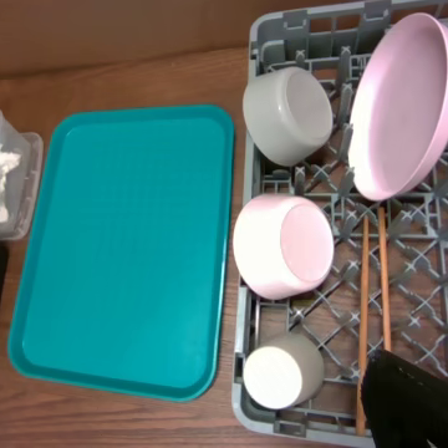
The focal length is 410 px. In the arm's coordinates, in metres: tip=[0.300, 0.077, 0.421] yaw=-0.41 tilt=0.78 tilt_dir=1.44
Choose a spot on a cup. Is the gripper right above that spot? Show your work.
Cup: at (286, 100)
Spot straight below the gripper: (257, 356)
Error right in the picture ≈ 0.049 m
Error up in the picture ≈ 0.263 m
Picture right, in the arm's axes = (cos(yaw), sin(yaw)) = (cos(-0.41), sin(-0.41)) = (0.917, -0.399)
Picture up, in the arm's axes = (-sin(yaw), cos(yaw)) = (0.399, 0.917)
Move = error right × picture right + error up × picture up = 0.049 × (0.917, -0.399) + 0.263 × (0.399, 0.917) = (0.150, 0.222) m
New position = tip + move = (0.300, 0.077) + (0.150, 0.222) = (0.450, 0.299) m
Length of the move = √(0.150² + 0.222²) = 0.268 m
Lined up (within 0.02 m)? 0.268 ≥ 0.02, so no
